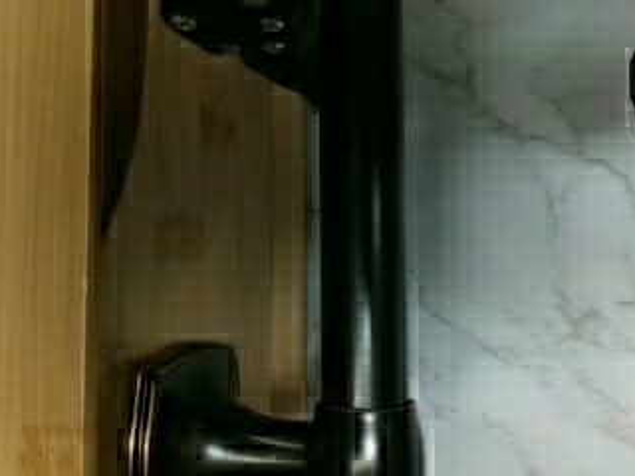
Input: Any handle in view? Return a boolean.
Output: true
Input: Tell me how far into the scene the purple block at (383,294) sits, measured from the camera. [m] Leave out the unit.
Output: purple block not visible
